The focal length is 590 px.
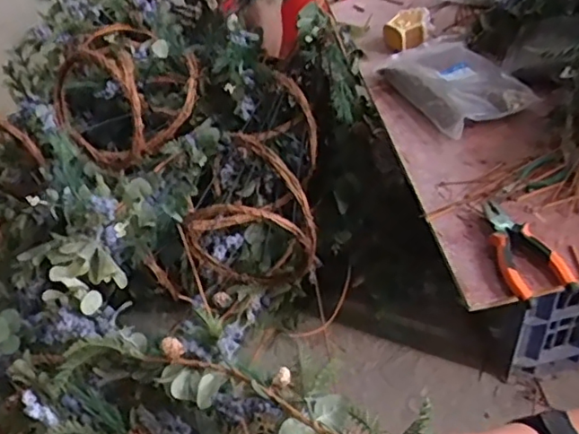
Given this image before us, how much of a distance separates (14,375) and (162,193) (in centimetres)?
35.1

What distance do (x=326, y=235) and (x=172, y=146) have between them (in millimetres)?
317

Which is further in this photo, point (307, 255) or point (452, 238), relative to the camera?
point (307, 255)

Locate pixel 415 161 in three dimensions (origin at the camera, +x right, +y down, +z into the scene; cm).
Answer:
(18.0, -7.9, 84.4)

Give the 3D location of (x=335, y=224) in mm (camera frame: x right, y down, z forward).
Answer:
(79, 13, 1018)

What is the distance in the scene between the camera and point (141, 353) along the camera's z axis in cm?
84.7

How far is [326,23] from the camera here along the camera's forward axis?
1046 mm

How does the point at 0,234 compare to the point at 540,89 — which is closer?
the point at 540,89

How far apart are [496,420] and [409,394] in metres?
0.155

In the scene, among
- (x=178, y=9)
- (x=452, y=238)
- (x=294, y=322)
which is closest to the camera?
(x=452, y=238)

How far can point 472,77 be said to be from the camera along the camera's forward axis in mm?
884

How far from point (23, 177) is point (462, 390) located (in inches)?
41.56

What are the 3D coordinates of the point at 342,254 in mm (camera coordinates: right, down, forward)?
(94, 66, 1044)

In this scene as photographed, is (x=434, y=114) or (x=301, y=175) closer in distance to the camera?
(x=434, y=114)

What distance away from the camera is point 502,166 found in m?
0.817

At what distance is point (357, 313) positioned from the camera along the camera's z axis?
46.19 inches

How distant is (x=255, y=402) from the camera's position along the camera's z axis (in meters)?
0.704

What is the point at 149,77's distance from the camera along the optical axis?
128.1cm

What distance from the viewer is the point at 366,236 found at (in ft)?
3.390

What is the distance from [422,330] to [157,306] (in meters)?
0.521

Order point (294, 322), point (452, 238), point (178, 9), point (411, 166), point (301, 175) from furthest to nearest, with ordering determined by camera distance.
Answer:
point (178, 9) > point (294, 322) > point (301, 175) > point (411, 166) > point (452, 238)

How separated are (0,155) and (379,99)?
913 millimetres

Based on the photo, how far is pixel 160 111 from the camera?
1.221m
